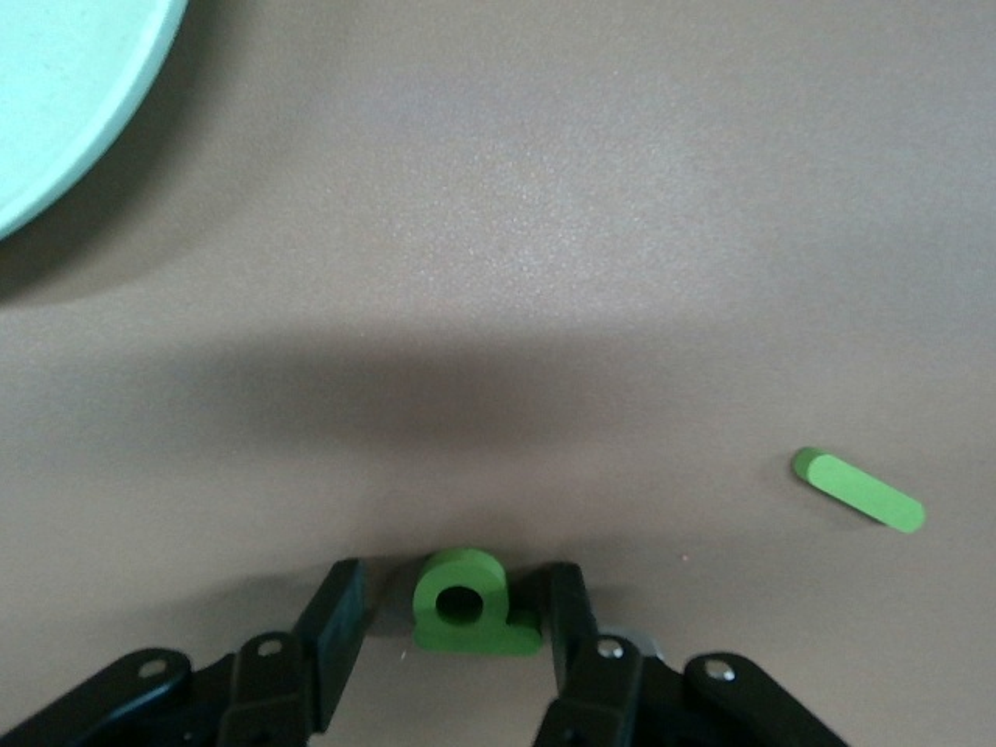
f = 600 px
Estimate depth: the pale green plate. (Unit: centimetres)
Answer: 13.1cm
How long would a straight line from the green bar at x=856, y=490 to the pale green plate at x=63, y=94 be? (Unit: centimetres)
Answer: 20.4cm
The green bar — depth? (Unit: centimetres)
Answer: 14.6cm
